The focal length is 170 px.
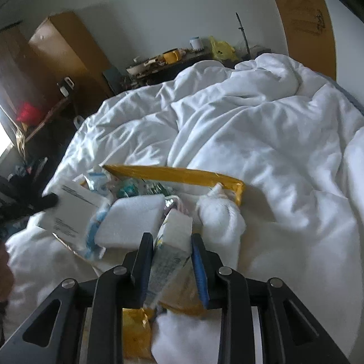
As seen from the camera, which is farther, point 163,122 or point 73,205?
point 163,122

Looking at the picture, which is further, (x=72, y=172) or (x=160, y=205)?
(x=72, y=172)

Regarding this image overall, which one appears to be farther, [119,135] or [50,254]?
[119,135]

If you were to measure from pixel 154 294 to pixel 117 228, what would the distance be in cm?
8.8

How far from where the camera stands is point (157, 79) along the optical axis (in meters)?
1.629

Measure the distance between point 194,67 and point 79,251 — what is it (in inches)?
24.73

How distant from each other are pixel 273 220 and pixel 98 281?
21.6 cm

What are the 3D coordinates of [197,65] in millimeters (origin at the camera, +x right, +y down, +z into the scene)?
(63, -427, 524)

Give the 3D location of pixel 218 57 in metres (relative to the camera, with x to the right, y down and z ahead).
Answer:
(0.377, -1.216, 1.338)

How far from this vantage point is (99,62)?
158.8cm

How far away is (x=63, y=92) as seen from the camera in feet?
4.493

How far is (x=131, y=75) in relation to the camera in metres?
1.632

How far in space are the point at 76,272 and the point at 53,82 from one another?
2405mm

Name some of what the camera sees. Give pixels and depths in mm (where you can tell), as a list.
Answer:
- yellow-rimmed cardboard box (172,173): 287 mm
- lemon-print tissue pack (172,246): 101 mm
- crumpled yellow bag (224,49): 1260 mm
- cluttered table (189,58): 1435 mm
- rolled white cloth (220,215): 164 mm
- wooden wardrobe (60,50)

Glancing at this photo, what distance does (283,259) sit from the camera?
0.150 metres

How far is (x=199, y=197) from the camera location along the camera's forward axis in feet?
0.897

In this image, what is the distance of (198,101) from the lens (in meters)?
0.439

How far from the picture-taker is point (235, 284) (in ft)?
0.211
